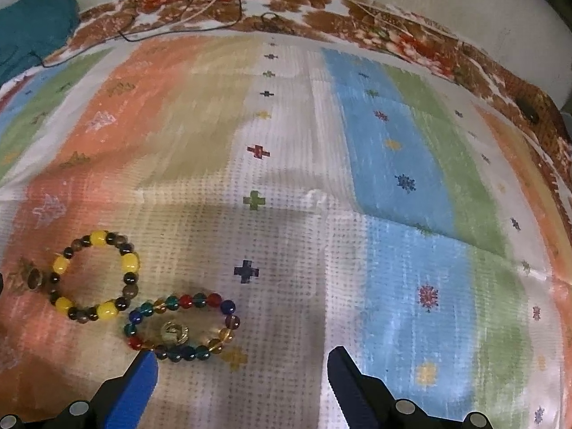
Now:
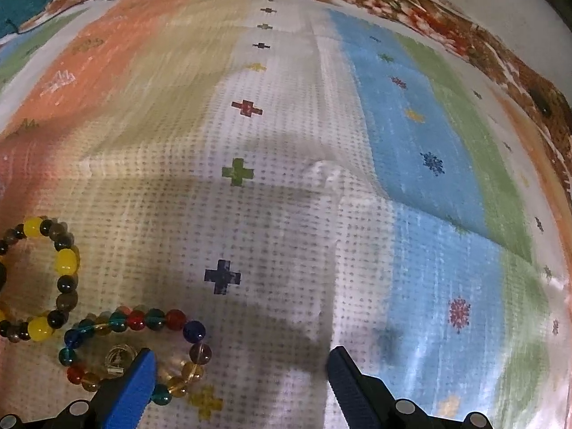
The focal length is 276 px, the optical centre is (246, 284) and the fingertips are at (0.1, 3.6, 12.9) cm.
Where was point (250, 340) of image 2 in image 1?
[267, 313]
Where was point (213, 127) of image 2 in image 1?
[235, 167]
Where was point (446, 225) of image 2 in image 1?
[412, 229]
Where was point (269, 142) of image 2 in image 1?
[275, 177]
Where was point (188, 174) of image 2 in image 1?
[219, 202]
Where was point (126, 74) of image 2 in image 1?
[160, 118]
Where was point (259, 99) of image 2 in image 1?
[267, 143]
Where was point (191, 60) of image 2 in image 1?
[212, 108]
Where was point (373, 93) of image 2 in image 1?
[357, 131]
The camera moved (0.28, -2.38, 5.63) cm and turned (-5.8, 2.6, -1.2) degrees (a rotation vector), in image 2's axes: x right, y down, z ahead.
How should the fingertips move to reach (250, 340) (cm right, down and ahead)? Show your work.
Same point in image 1: (267, 313)
Lens distortion: small
Corrected for the turn = (267, 313) rotated by (5.8, -2.6, 1.2) degrees = (254, 285)
Parallax in y = 285 - 340 = -55 px
Pixels from centre = 285 - 284 = 1 px
Depth = (focal length × move down - pixels from centre × move ahead) / parallax = (276 × (-2.38) - 1 × 5.63) / (-55) = (-656.88 - 5.63) / (-55) = -662.51 / (-55) = 12.0 cm
Right of the camera = (x - centre x) × depth / focal length = (250 - 246) × 12.0 / 276 = 0.2 cm
Down from the camera = (y - centre y) × depth / focal length = (340 - 284) × 12.0 / 276 = 2.4 cm
From the fingertips = (right, down, depth) - fingertips = (0.2, 2.4, 12.0) - (0.1, 3.6, 12.9) = (0.1, -1.2, -0.9) cm
If I closed now, would that point be between the fingertips? maybe
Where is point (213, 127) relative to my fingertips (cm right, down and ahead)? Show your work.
Same point in image 1: (235, 167)
Lens distortion: too large to triangulate
Depth by eye ≈ 14.4 cm
Right of the camera ≈ -2.0 cm
Down from the camera ≈ -9.3 cm
From the fingertips = (right, down, depth) - fingertips = (-2.0, -9.3, 14.4) - (0.1, 3.6, 12.9) = (-2.1, -12.9, 1.5) cm
If I closed now, would that point be between the fingertips? no
